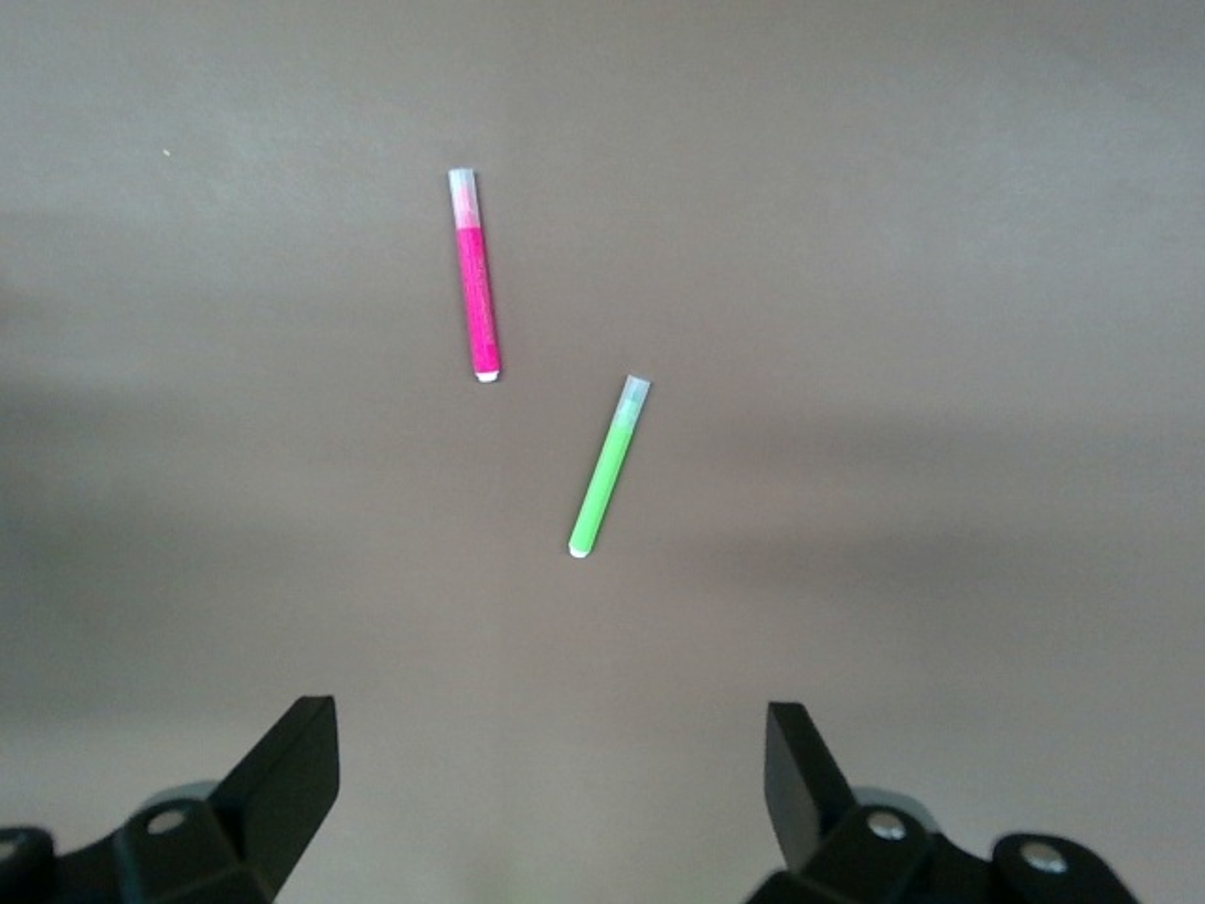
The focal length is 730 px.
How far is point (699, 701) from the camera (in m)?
0.549
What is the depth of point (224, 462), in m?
0.501
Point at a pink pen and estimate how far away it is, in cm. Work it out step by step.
Location: (471, 240)
Endpoints: (460, 170), (489, 381)
Size in pixels = √((489 − 460)² + (381 − 170)²) = 213 px
True size ≈ 13.1 cm
Distance = focal length × true size / size in pixels = 730 × 13.1 / 213 = 44.9 cm
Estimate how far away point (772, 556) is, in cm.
52.0
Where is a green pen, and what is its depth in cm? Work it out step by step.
Location: (629, 405)
Endpoints: (576, 556), (639, 379)
Size in pixels = √((639 − 576)² + (556 − 379)²) = 188 px
True size ≈ 13.1 cm
Distance = focal length × true size / size in pixels = 730 × 13.1 / 188 = 50.9 cm
